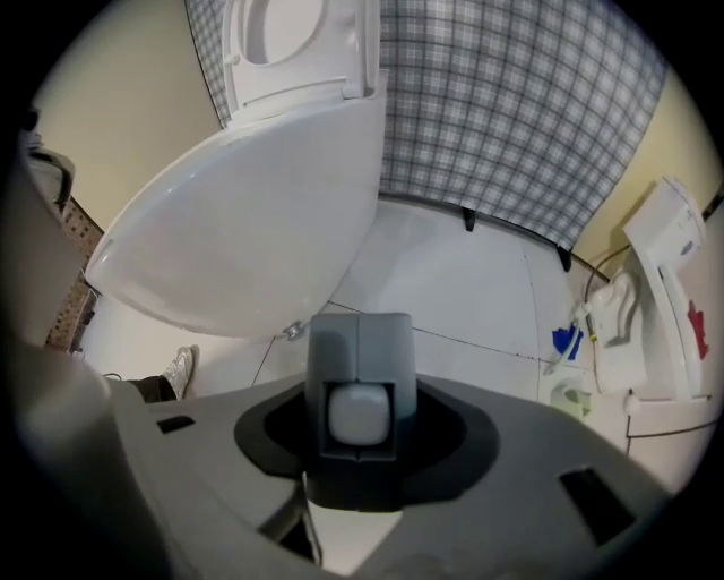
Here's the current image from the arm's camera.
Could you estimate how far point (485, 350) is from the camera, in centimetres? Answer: ~39.2 centimetres.
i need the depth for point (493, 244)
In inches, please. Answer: ~22.6 inches.
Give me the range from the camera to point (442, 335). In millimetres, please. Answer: ~420 millimetres.
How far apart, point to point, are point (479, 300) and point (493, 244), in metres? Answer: ~0.291 metres.
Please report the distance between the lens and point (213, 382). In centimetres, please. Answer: ~34.5 centimetres.
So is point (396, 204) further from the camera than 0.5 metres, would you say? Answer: Yes.
